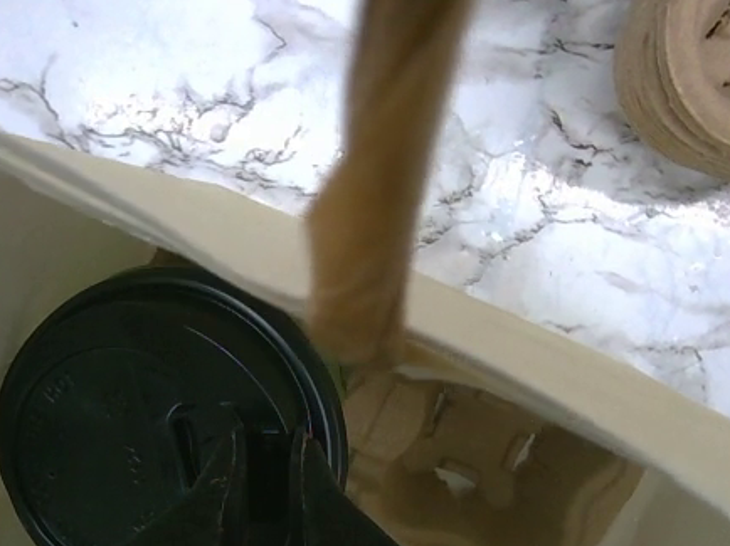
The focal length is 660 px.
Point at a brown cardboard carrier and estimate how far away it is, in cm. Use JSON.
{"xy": [725, 51], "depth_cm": 23.0}
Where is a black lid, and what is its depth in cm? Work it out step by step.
Pixel: (105, 432)
Endpoints: (1, 392), (345, 457)
Size in pixels = √((345 − 1)² + (457 − 392)²) = 350 px
Actual size ≈ 8.5 cm
Distance from the camera = focal length × actual size / size in pixels = 660 × 8.5 / 350 = 16.0 cm
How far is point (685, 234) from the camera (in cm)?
28.6
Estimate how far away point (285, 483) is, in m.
0.15
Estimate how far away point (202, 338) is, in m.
0.15
